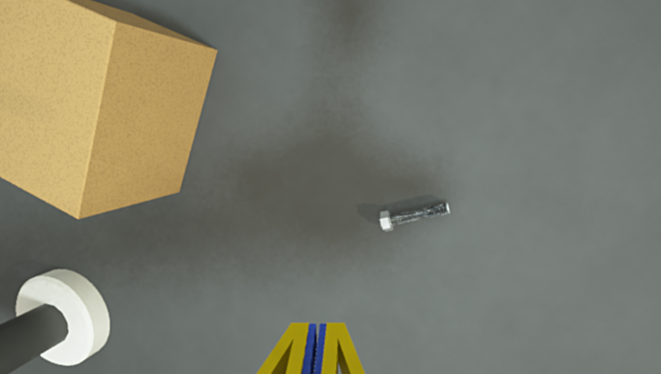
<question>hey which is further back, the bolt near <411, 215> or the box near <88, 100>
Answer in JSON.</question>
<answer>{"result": "bolt"}</answer>
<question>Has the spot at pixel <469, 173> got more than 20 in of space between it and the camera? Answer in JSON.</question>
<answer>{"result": false}</answer>
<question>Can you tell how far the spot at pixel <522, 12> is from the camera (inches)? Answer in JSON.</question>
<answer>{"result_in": 8.7}</answer>
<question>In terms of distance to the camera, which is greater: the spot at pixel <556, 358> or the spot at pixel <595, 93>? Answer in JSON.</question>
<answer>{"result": "spot at pixel <556, 358>"}</answer>
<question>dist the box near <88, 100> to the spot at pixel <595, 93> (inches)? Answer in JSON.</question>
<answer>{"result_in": 11.4}</answer>
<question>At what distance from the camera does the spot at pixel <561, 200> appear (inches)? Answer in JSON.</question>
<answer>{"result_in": 9.1}</answer>
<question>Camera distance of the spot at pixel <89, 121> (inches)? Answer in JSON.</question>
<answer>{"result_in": 8.7}</answer>
